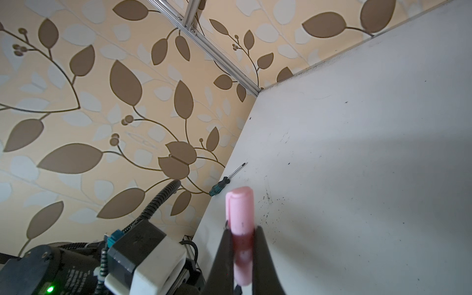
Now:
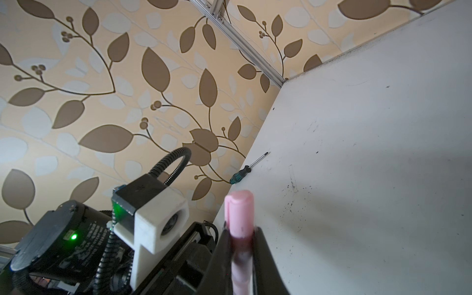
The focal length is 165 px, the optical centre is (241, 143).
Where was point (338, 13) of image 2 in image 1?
[303, 31]
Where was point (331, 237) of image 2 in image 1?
[301, 248]
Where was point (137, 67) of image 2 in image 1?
[105, 80]
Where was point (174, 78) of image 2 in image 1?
[146, 91]
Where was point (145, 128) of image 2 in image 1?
[116, 145]
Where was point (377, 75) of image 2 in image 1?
[338, 90]
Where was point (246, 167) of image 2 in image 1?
[225, 178]
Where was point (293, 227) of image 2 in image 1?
[268, 239]
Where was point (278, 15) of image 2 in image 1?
[249, 30]
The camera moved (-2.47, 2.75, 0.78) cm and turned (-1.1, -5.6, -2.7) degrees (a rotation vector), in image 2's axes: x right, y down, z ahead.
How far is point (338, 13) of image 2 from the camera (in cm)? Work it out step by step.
Match in image 1: (303, 31)
Lens distortion: small, but non-square pixels can throw off triangulation
Depth ≈ 47.6 cm
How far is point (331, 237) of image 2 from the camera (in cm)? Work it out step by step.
Match in image 1: (301, 248)
Lens distortion: small, but non-square pixels can throw off triangulation
Depth ≈ 29.0 cm
